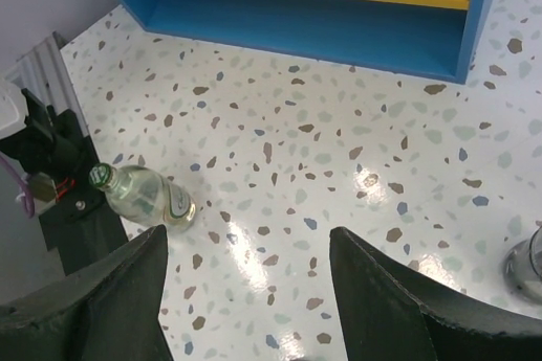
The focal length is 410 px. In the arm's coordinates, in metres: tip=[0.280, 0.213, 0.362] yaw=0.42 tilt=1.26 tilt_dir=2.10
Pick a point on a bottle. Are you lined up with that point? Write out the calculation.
Bottle: pixel (142, 196)
Going straight down, the gripper lands at: (355, 309)
Offset right in the picture ≈ -0.206 m
Offset up in the picture ≈ 0.116 m
Picture right, in the arm's axes = (cos(yaw), sin(yaw)) = (cos(0.42), sin(0.42)) = (0.913, 0.408)
Picture up, in the arm's axes = (-sin(yaw), cos(yaw)) = (-0.408, 0.913)
Move = offset right · picture right + offset up · picture up = -0.206 · (0.913, 0.408) + 0.116 · (-0.408, 0.913) = (-0.235, 0.022) m
Target = tip + move = (0.280, 0.213) + (-0.235, 0.022) = (0.045, 0.235) m
Distance to move = √((-0.235)² + 0.022²) = 0.236 m
Lined up (within 0.02 m)? 0.236 ≥ 0.02, so no
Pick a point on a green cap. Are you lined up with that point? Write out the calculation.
Green cap: pixel (102, 172)
Going straight down, the gripper lands at: (355, 309)
Offset right in the picture ≈ -0.223 m
Offset up in the picture ≈ 0.128 m
Picture right, in the arm's axes = (cos(yaw), sin(yaw)) = (cos(0.42), sin(0.42)) = (0.913, 0.408)
Picture up, in the arm's axes = (-sin(yaw), cos(yaw)) = (-0.408, 0.913)
Move = offset right · picture right + offset up · picture up = -0.223 · (0.913, 0.408) + 0.128 · (-0.408, 0.913) = (-0.256, 0.026) m
Target = tip + move = (0.280, 0.213) + (-0.256, 0.026) = (0.024, 0.239) m
Distance to move = √((-0.256)² + 0.026²) = 0.257 m
Lined up (within 0.02 m)? 0.257 ≥ 0.02, so no
